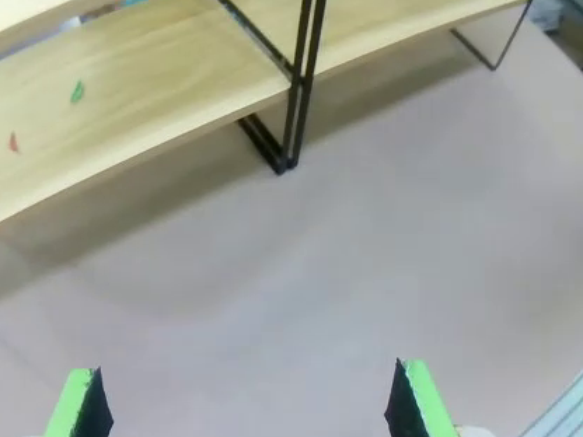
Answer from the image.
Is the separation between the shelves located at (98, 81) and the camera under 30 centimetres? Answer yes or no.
no
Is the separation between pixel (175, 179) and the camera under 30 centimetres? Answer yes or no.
no
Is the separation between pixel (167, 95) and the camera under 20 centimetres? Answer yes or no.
no
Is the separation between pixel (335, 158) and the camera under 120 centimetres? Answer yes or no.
yes
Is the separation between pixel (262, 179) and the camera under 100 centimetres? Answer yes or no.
yes
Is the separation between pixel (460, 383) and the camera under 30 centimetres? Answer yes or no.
no
